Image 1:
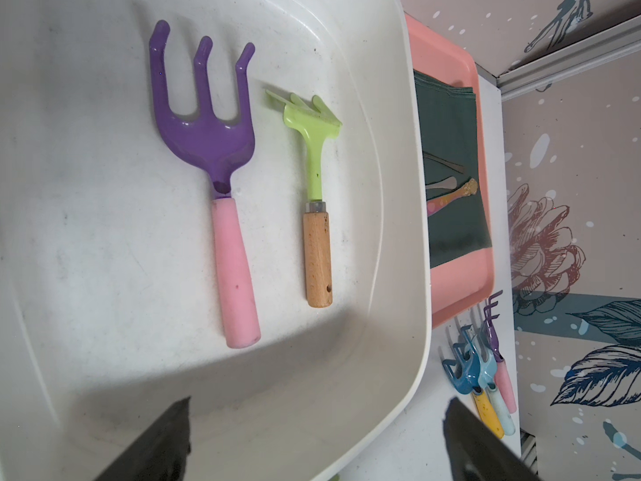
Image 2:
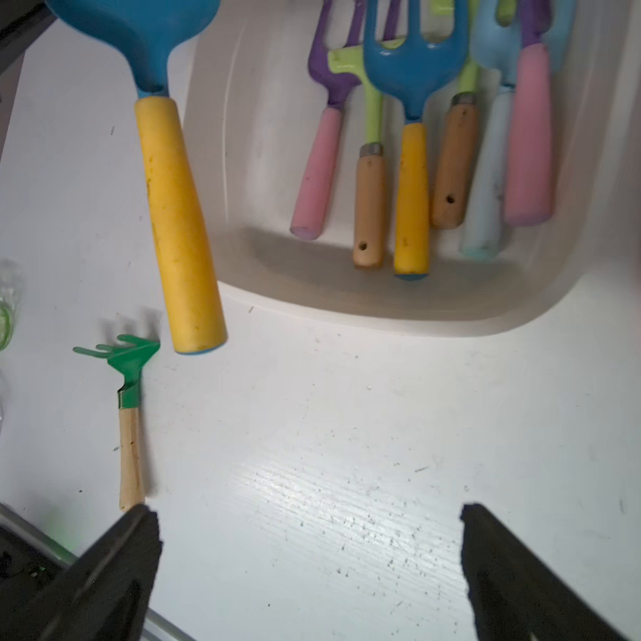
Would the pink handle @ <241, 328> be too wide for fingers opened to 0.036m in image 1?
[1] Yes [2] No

[2]

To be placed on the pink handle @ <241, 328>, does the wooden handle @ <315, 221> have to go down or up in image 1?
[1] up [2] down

[2]

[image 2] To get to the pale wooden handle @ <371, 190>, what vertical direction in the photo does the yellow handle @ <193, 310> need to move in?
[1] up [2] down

[1]

